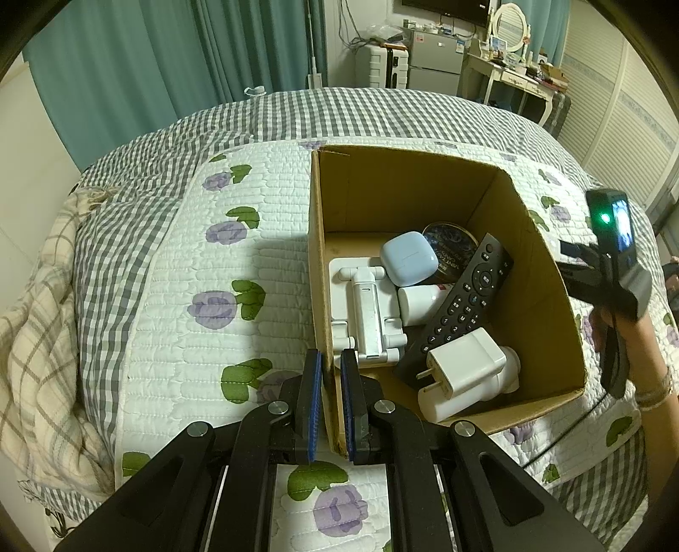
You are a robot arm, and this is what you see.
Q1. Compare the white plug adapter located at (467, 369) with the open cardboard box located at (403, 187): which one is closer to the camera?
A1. white plug adapter

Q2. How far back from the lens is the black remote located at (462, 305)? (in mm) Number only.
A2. 196

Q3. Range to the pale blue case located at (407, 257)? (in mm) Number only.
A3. 228

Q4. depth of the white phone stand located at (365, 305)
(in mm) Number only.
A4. 224

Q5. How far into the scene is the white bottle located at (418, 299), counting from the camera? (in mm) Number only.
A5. 215

